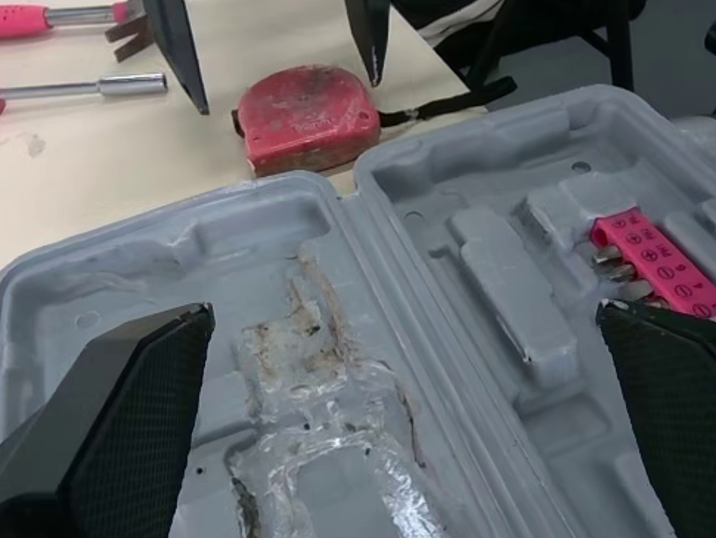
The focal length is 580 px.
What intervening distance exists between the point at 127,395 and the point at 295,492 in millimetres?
97

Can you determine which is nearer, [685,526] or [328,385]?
[685,526]

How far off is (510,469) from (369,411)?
4.2cm

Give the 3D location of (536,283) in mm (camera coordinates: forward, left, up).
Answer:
(179, -55, -4)

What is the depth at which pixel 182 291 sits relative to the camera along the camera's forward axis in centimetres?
20.2

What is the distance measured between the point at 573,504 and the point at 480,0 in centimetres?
85.0

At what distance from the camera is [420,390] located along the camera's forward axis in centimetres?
16.3

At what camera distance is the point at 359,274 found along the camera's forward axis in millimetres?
190

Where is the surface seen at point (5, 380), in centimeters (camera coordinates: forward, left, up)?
(17.2, 10.5, -3.3)

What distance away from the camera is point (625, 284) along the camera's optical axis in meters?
0.183

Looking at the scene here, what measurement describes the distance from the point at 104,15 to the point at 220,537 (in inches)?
12.80

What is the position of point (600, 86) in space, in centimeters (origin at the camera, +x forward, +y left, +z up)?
(23.4, -9.8, 7.4)

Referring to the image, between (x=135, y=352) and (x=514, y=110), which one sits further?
(x=514, y=110)

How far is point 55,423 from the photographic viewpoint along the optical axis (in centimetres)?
6.2

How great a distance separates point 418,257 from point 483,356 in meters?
0.040

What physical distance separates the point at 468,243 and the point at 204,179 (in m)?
0.124

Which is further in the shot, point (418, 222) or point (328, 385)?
point (418, 222)

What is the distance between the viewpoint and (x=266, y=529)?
0.481ft

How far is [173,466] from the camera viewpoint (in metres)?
0.083

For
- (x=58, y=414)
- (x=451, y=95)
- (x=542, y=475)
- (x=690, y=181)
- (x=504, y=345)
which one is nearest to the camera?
(x=58, y=414)

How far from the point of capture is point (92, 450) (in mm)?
60

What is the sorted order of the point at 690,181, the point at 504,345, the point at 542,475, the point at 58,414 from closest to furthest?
the point at 58,414 → the point at 542,475 → the point at 504,345 → the point at 690,181

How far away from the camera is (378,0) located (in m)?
0.250
